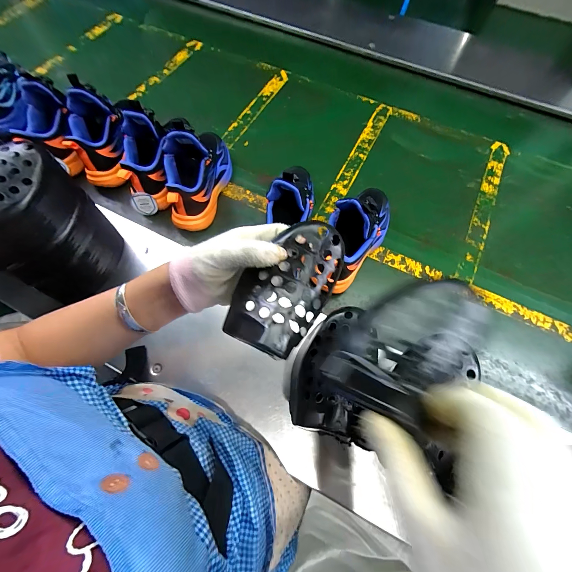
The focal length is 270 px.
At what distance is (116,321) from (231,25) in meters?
1.127

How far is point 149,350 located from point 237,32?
1.095 metres

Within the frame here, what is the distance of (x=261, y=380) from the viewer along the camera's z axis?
1.437ft

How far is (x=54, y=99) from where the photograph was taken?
0.544m

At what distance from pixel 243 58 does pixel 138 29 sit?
38.0cm

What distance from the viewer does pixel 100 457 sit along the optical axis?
0.647ft

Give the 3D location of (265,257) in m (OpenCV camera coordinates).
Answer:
(-0.018, -0.025, 0.243)

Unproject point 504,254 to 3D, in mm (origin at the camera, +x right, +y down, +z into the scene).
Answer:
(455, -65, 570)

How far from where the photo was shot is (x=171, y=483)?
21.2cm

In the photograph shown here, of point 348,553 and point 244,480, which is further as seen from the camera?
point 348,553

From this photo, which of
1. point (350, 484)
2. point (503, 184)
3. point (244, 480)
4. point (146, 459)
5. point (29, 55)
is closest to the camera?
point (146, 459)

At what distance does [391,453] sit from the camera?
0.460 feet

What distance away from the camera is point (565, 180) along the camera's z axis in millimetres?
660

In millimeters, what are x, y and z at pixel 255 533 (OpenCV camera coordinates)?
(-36, 293, 324)

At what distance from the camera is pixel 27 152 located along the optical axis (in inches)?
14.00

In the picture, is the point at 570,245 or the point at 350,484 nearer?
the point at 350,484

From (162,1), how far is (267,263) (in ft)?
4.446

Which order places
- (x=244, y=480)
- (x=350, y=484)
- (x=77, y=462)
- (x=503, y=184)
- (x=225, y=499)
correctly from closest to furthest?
(x=77, y=462), (x=225, y=499), (x=244, y=480), (x=350, y=484), (x=503, y=184)

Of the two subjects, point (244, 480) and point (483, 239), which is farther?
point (483, 239)

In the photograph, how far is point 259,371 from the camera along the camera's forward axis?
1.460 ft

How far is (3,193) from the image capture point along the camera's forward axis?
0.332 m

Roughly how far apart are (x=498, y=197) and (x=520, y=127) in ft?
1.194

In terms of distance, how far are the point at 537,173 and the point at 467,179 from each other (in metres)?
0.182
